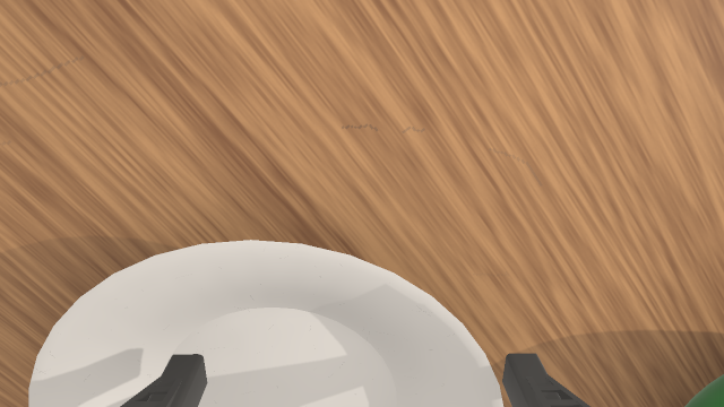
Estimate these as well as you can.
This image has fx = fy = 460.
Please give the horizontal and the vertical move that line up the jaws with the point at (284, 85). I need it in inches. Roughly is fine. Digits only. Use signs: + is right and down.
[-1, -3]
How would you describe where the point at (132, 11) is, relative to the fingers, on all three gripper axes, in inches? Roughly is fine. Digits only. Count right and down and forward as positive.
[-2, -4, 1]
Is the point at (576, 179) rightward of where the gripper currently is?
Yes.
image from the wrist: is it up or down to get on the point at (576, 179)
up
